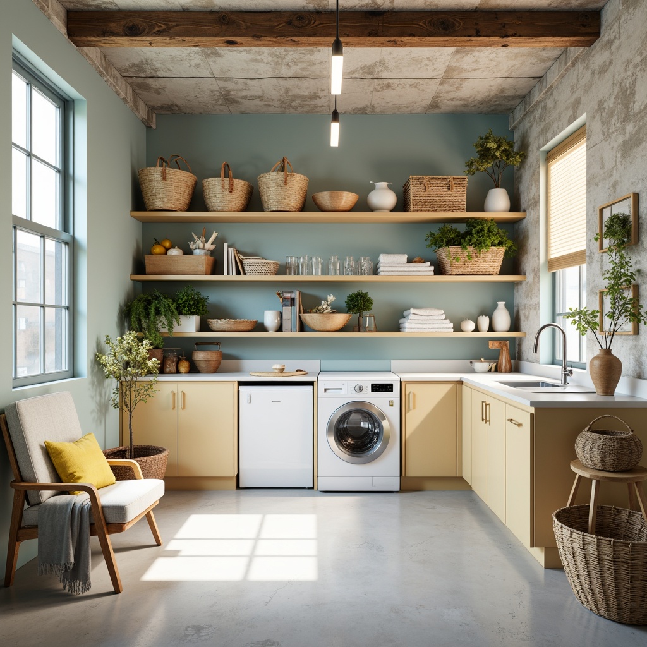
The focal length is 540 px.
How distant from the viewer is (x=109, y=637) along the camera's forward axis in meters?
2.09

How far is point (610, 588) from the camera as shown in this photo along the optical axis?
2.18m

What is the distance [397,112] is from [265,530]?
3.47m

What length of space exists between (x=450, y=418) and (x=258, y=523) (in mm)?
1606

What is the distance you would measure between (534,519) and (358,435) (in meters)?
1.64

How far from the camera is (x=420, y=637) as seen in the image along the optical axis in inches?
82.7

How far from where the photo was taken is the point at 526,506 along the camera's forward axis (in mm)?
2738

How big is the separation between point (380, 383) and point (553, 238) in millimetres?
1676

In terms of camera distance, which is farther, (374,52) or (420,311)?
(420,311)

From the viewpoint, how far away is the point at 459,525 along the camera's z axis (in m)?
3.37

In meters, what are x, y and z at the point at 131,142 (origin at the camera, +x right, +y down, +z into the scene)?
(-1.52, -1.43, 4.27)

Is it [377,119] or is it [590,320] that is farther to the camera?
[377,119]

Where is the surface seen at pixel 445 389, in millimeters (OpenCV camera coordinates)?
(917, 495, 4047)

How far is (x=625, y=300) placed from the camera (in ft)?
9.20

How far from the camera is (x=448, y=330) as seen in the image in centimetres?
437

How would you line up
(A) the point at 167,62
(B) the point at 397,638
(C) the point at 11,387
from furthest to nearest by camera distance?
(A) the point at 167,62 > (C) the point at 11,387 > (B) the point at 397,638

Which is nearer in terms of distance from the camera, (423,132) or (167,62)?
(167,62)

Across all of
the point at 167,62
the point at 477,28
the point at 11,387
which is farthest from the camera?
the point at 167,62

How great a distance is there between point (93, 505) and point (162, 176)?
2621 mm

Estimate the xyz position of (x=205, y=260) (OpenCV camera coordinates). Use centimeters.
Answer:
(-95, -51, 432)

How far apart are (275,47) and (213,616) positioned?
3055 millimetres

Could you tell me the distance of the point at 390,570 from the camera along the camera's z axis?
2711 millimetres

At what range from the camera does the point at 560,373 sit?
12.3 feet
